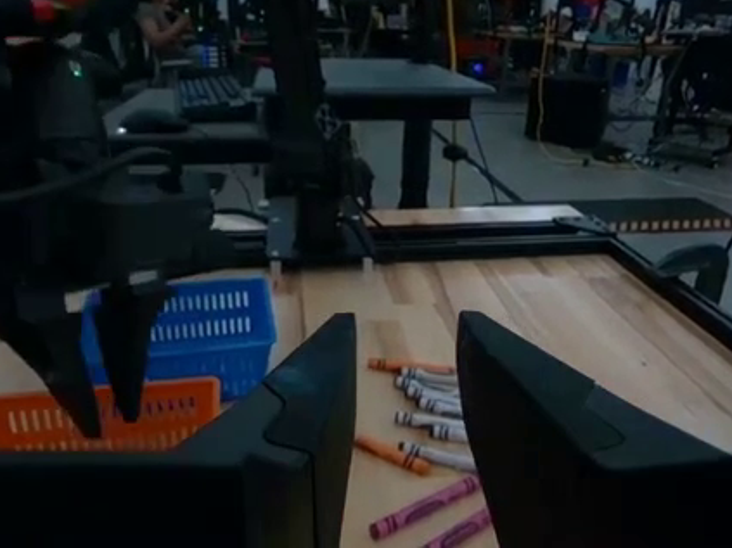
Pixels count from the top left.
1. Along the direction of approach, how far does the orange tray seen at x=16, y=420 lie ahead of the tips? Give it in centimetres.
19.9 centimetres
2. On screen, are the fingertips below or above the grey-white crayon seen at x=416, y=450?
above
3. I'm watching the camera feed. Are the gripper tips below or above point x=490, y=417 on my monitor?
above
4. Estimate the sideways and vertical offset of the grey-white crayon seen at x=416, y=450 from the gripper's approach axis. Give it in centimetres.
right by 3.4 centimetres and down by 21.9 centimetres
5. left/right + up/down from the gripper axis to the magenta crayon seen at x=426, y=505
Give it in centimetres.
right by 3.6 centimetres and down by 22.2 centimetres
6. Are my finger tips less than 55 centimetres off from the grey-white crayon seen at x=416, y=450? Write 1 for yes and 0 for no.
1
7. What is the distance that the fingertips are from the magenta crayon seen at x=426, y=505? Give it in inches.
11.2 inches
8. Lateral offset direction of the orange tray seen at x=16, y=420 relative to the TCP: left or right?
left
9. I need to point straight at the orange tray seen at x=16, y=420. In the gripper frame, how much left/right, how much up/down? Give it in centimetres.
left by 22.7 centimetres and down by 18.1 centimetres
